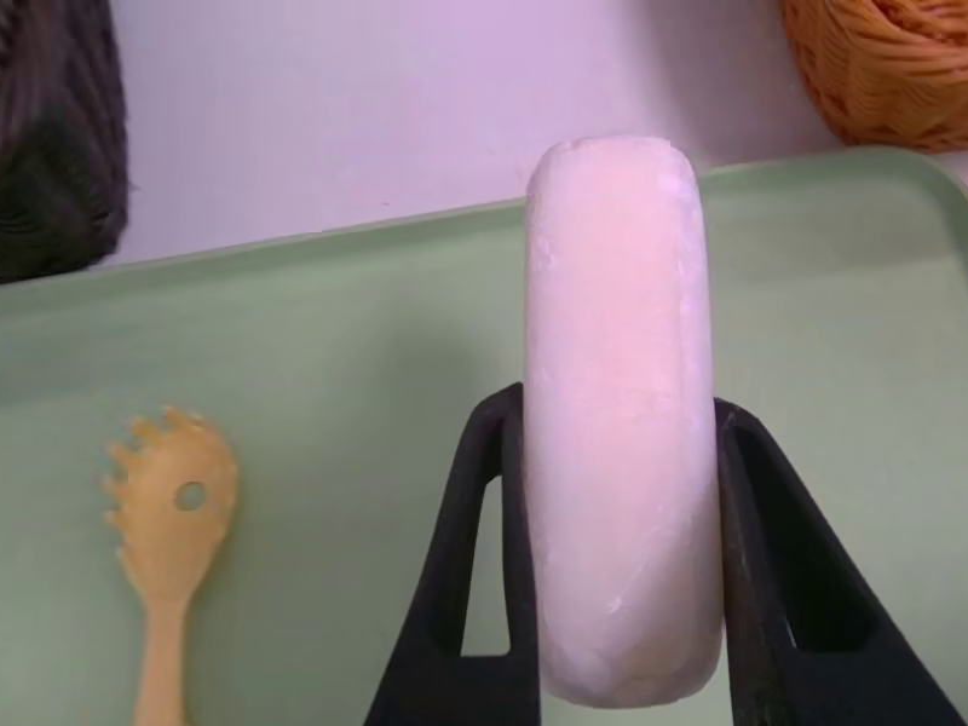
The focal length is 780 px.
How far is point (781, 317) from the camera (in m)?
0.278
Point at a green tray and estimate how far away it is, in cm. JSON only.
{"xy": [336, 336], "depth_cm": 27.3}
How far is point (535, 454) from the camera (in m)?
0.106
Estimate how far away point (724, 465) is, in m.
0.103
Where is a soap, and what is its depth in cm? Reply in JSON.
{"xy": [621, 395], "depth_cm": 10.3}
